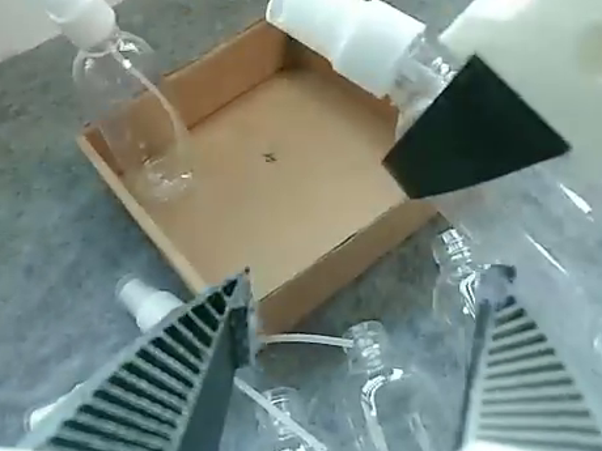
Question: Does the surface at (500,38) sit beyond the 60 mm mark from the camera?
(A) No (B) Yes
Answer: B

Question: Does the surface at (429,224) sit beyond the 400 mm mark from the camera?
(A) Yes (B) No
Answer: B

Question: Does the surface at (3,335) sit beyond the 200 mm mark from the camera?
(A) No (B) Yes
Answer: B

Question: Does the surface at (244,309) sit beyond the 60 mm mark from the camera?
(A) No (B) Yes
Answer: B

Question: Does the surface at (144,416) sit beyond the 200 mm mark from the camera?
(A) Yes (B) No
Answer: B

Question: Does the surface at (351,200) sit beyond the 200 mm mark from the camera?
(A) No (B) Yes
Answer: B

